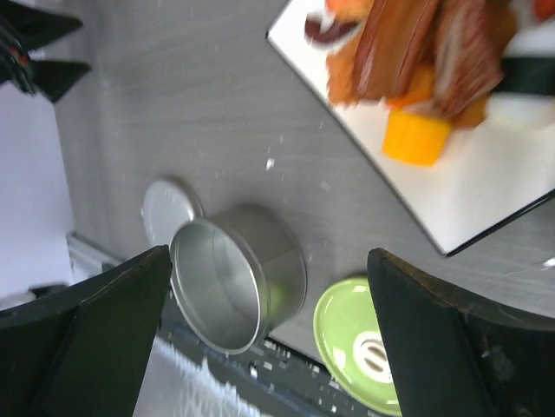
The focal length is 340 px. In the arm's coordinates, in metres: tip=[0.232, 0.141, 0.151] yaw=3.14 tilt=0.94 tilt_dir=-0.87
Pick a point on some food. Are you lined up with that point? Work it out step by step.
Food: pixel (414, 141)
Where the gripper would land if it went straight down: (395, 206)
Offset right in the image ≈ 0.025 m
Offset up in the image ≈ 0.047 m
Image right, in the arm's axes = (cos(yaw), sin(yaw)) = (cos(3.14), sin(3.14)) = (-1.000, 0.002)
Image up, in the arm's axes = (-sin(yaw), cos(yaw)) = (-0.002, -1.000)
Move = offset right · image right + offset up · image up = 0.025 · (-1.000, 0.002) + 0.047 · (-0.002, -1.000) = (-0.025, -0.047) m
New position = tip + move = (0.232, 0.141) + (-0.025, -0.047) = (0.207, 0.094) m
Length of the move = √((-0.025)² + (-0.047)²) = 0.053 m
Lined up (within 0.02 m)? 0.053 ≥ 0.02, so no
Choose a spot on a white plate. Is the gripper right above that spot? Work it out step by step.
White plate: pixel (492, 175)
Where the gripper would land if it went straight down: (395, 206)
Offset right in the image ≈ 0.062 m
Offset up in the image ≈ 0.027 m
Image right, in the arm's axes = (cos(yaw), sin(yaw)) = (cos(3.14), sin(3.14)) = (-1.000, 0.002)
Image up, in the arm's axes = (-sin(yaw), cos(yaw)) = (-0.002, -1.000)
Move = offset right · image right + offset up · image up = 0.062 · (-1.000, 0.002) + 0.027 · (-0.002, -1.000) = (-0.062, -0.027) m
New position = tip + move = (0.232, 0.141) + (-0.062, -0.027) = (0.170, 0.114) m
Length of the move = √((-0.062)² + (-0.027)²) = 0.068 m
Lined up (within 0.02 m)? 0.068 ≥ 0.02, so no
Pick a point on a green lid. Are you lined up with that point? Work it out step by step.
Green lid: pixel (348, 334)
Where the gripper would land if it went straight down: (395, 206)
Offset right in the image ≈ -0.031 m
Offset up in the image ≈ -0.115 m
Image right, in the arm's axes = (cos(yaw), sin(yaw)) = (cos(3.14), sin(3.14)) = (-1.000, 0.002)
Image up, in the arm's axes = (-sin(yaw), cos(yaw)) = (-0.002, -1.000)
Move = offset right · image right + offset up · image up = -0.031 · (-1.000, 0.002) + (-0.115) · (-0.002, -1.000) = (0.031, 0.115) m
New position = tip + move = (0.232, 0.141) + (0.031, 0.115) = (0.263, 0.256) m
Length of the move = √(0.031² + 0.115²) = 0.119 m
Lined up (within 0.02 m)? 0.119 ≥ 0.02, so no
